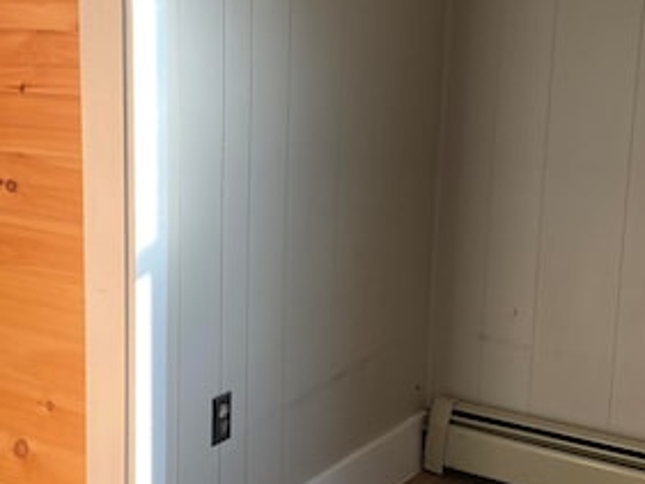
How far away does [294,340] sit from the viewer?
2.63 m

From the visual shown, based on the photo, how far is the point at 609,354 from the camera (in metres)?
3.02

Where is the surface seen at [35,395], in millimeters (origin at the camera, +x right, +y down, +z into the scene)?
(-628, 337, 2384)

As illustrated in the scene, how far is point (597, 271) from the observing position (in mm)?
2999

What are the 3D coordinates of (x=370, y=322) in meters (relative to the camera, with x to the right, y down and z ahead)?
(0.12, 0.21, 2.94)

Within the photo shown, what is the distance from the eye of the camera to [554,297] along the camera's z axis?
121 inches

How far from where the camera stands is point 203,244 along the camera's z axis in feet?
7.46

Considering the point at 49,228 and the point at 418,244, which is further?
the point at 418,244

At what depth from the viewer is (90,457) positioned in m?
2.20

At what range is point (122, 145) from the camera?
6.69 feet

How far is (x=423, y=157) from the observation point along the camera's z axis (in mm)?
3073

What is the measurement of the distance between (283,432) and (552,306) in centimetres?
89

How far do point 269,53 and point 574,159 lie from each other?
3.25 ft

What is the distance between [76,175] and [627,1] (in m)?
1.48

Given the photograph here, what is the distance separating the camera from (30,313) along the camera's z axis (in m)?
2.35

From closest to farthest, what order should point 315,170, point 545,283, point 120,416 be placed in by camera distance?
point 120,416 → point 315,170 → point 545,283

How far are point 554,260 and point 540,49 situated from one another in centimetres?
57

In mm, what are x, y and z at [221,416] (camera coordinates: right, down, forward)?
(-221, 381, 2405)

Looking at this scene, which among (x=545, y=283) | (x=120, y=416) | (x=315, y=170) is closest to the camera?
(x=120, y=416)

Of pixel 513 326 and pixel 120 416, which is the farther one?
pixel 513 326

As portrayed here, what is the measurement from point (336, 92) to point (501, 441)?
3.81 ft

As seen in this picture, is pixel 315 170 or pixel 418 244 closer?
pixel 315 170

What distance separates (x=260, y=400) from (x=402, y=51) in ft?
3.24
